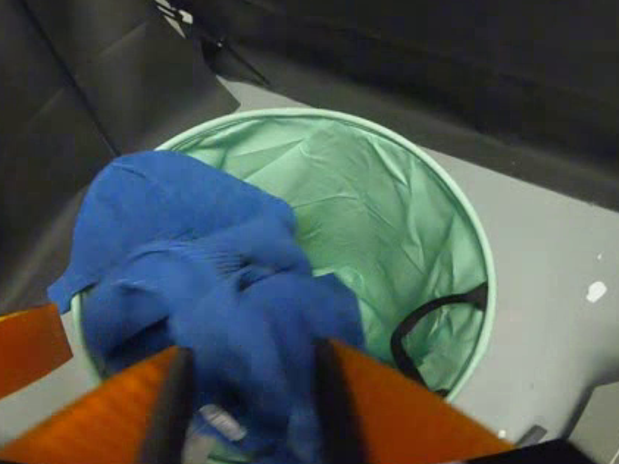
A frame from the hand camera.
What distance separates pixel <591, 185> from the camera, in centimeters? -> 75.9 cm.
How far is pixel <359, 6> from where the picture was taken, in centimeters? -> 58.8 cm.
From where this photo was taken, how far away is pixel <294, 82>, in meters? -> 0.813 m.
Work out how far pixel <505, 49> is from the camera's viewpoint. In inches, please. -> 23.0 in.
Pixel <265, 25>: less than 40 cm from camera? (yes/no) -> No.
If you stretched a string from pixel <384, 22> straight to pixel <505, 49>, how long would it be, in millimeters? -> 182 mm.
